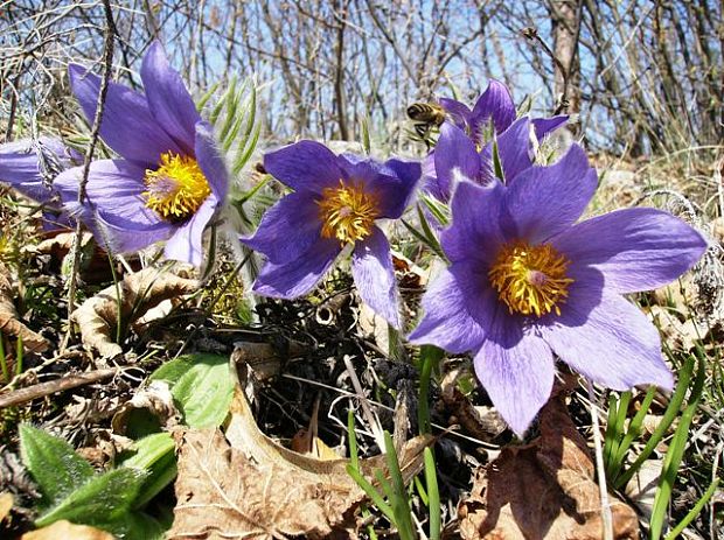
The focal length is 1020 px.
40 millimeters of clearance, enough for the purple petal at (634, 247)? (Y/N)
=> Y
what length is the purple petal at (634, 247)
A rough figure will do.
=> 34 millimeters
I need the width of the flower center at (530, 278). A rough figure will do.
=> 18 millimeters
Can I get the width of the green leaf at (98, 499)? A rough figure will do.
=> 10 millimeters
